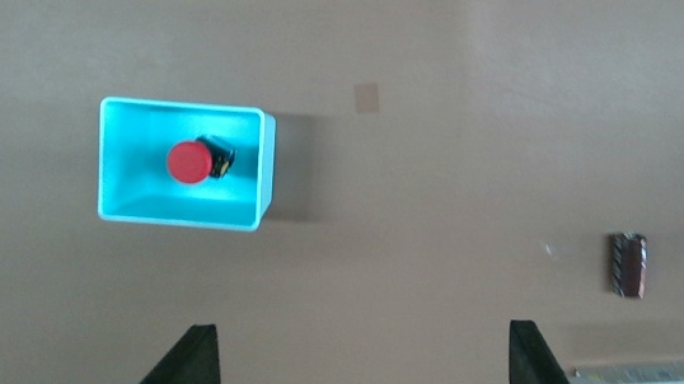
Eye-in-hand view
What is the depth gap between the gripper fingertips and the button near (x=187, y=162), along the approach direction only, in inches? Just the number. 10.3
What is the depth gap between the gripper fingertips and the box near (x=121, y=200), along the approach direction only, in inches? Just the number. 11.6
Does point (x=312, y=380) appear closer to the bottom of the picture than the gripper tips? yes
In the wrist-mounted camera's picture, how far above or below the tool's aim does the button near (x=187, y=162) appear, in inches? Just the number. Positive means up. 1.1
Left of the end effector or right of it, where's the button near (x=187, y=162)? left
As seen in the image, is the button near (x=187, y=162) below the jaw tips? no
